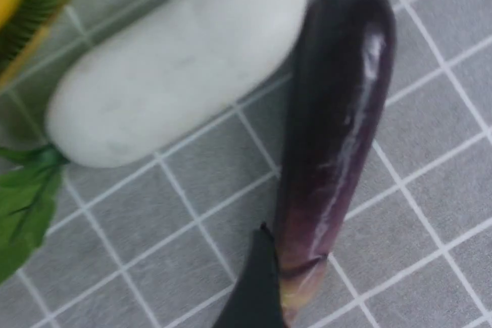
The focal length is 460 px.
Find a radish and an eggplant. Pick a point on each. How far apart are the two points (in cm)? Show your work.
Radish: pixel (177, 64), depth ≈ 19.4 cm
Eggplant: pixel (336, 110), depth ≈ 19.8 cm
Offset in the image plane ≈ 7.1 cm
Depth offset = 19.8 - 19.4 = 0.4 cm
Straight-line distance = sqrt(offset in the image plane^2 + depth offset^2) = sqrt(7.1^2 + 0.4^2) = 7.1 cm
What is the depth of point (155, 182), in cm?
24.5
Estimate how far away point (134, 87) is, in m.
0.195
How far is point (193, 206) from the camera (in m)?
0.243
